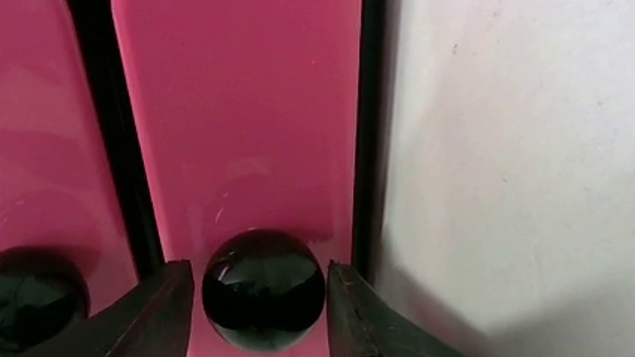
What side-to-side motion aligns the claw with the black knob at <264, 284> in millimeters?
3 mm to the right
